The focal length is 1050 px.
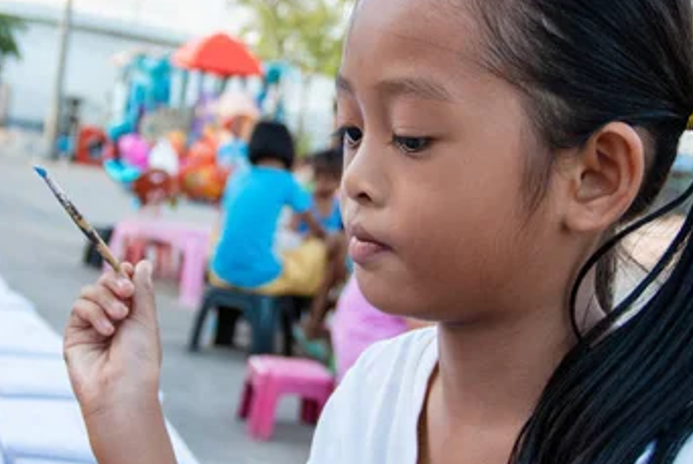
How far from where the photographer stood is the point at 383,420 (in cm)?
125

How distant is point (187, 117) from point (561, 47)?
2094cm

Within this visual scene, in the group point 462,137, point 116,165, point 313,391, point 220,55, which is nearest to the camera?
point 462,137

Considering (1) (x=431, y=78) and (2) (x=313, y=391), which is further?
(2) (x=313, y=391)

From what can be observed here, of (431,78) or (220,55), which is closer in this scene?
(431,78)

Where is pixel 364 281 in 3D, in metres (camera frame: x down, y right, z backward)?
(0.05, 0.02, -1.04)

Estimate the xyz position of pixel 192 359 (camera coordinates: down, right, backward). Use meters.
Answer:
(0.70, -0.85, -5.81)

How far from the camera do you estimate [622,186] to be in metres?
1.05

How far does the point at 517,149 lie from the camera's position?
1007 millimetres

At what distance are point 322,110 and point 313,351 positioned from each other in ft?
87.2

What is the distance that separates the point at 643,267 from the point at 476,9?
15.7 inches

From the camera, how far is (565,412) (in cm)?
104

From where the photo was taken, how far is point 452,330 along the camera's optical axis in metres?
1.15

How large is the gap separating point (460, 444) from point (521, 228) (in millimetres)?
266

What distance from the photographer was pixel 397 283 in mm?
1019

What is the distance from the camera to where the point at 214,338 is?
6.26m

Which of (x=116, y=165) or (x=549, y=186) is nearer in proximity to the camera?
(x=549, y=186)

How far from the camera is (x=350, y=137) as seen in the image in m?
1.10

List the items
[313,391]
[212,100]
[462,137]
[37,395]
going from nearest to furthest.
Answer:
[462,137], [37,395], [313,391], [212,100]

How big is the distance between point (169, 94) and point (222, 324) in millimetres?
15401

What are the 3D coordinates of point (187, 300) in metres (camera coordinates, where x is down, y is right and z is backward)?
(0.49, -1.14, -7.57)

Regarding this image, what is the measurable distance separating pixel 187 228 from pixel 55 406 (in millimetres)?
5679

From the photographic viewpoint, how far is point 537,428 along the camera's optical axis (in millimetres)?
1056
